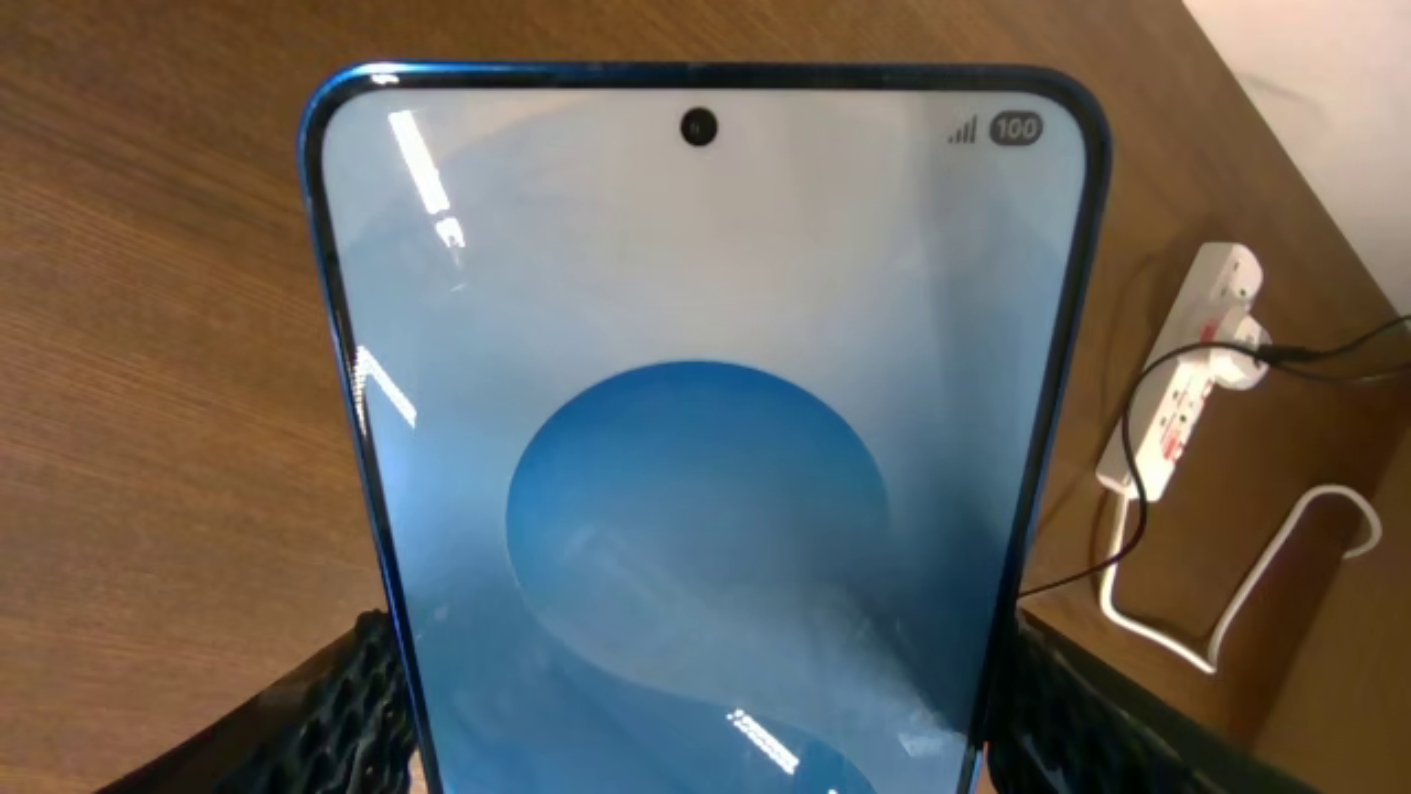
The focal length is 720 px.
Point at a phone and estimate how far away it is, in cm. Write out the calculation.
Location: (702, 279)
Endpoints: (354, 426), (1053, 430)
Span in the image = √((1053 − 354)² + (430 − 426)²) = 699 px
True span ≈ 7.9 cm
Distance = focal length × true span / span in the image = 720 × 7.9 / 699 = 8.1 cm
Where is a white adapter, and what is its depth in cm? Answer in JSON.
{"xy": [1218, 294], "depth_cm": 53.9}
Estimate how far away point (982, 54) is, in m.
0.426
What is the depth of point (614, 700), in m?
0.090
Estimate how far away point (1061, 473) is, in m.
0.537
